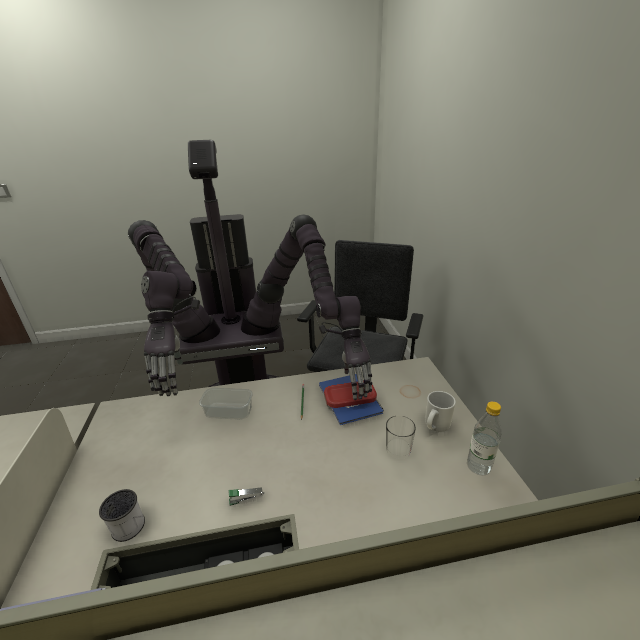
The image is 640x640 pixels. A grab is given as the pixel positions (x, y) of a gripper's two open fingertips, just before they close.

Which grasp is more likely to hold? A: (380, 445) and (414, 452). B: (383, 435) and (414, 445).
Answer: B

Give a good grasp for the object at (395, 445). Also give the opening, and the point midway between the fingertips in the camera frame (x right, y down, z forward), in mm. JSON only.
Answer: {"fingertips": [[383, 440], [415, 445]], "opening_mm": 86, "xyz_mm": [215, 333, 1017]}

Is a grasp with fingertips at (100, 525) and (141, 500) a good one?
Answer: Yes

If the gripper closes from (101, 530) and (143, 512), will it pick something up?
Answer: Yes

